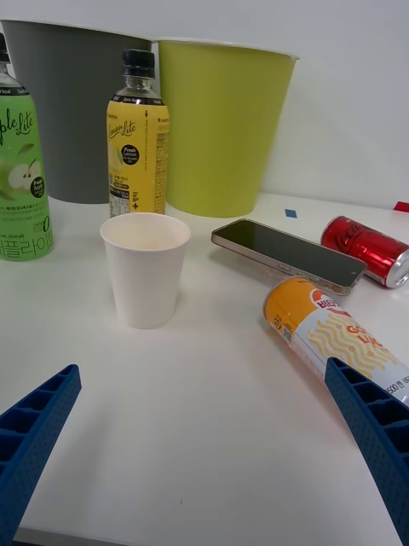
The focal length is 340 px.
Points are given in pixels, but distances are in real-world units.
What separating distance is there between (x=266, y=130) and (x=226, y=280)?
251mm

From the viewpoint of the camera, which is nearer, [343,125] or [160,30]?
[160,30]

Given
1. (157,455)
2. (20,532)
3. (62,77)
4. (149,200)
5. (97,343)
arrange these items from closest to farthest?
(20,532)
(157,455)
(97,343)
(149,200)
(62,77)

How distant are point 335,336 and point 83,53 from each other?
1.398 ft

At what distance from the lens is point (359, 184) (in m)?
0.65

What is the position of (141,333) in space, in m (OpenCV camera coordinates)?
(-0.052, 0.051, 0.285)

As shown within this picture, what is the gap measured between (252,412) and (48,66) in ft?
1.49

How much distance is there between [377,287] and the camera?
39.5 cm

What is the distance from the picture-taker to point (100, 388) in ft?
0.77

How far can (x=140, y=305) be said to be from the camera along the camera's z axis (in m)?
0.27

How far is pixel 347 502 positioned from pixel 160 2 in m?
0.67

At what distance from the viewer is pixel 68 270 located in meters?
0.35

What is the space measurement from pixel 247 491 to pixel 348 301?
0.784 feet

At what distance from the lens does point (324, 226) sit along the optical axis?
21.64 inches

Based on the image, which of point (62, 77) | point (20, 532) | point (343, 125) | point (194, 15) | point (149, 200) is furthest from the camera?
point (343, 125)

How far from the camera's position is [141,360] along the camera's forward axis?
0.851ft

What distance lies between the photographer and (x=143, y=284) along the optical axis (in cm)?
25.6

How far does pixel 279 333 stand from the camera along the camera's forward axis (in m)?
0.28

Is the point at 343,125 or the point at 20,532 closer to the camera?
the point at 20,532

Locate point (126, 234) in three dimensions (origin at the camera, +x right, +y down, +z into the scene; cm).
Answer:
(-6.7, -3.4, 29.0)

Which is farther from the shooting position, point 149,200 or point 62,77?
point 62,77

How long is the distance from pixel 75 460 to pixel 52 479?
0.047 feet

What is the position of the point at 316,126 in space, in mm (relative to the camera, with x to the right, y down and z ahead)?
(205, -266, 600)
